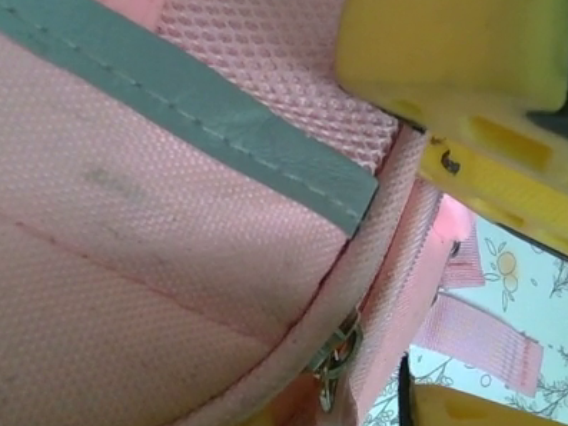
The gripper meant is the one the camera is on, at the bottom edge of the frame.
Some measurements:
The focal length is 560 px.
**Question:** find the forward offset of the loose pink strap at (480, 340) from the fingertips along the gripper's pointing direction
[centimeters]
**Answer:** 13.7 cm

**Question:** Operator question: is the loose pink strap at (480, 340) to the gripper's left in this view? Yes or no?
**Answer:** no

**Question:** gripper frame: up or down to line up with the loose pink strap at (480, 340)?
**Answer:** down

